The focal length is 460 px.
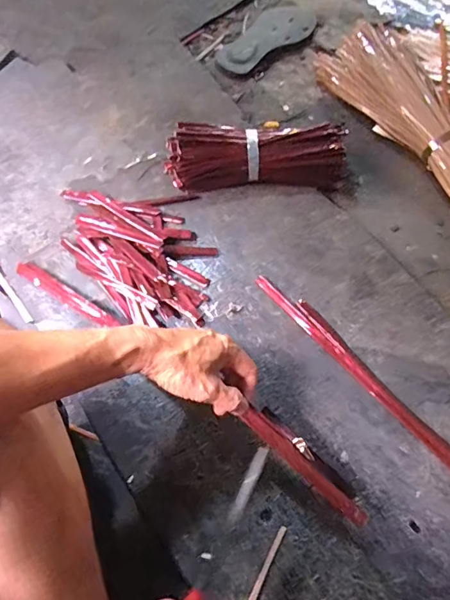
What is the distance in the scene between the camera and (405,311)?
0.566 meters

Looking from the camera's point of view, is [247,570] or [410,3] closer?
[247,570]

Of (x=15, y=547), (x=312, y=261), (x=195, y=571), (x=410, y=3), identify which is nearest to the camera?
(x=15, y=547)

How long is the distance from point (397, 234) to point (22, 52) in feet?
2.218

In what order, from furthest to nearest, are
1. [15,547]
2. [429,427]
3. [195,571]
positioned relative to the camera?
1. [429,427]
2. [195,571]
3. [15,547]

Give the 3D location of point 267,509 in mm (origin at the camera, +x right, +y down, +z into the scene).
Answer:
(45, 219, 478)

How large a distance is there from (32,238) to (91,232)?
87 mm

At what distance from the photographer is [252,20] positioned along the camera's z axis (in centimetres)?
87.1

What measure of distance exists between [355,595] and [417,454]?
0.509 feet

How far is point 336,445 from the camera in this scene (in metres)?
0.509

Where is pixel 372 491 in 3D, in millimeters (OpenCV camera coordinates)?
(156, 203, 485)

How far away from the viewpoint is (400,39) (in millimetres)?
782

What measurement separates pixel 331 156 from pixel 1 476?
0.538m

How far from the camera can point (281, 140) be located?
62.2cm

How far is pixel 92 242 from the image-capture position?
61.6cm

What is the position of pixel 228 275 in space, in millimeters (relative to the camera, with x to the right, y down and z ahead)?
(5, -32, 601)

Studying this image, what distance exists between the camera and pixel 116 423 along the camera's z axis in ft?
1.705

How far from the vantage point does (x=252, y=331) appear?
56.9cm

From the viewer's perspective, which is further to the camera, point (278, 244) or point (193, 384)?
point (278, 244)

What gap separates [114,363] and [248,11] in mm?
804

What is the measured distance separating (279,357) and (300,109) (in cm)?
45.2

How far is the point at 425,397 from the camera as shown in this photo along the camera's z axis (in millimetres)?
528

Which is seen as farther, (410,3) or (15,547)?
(410,3)
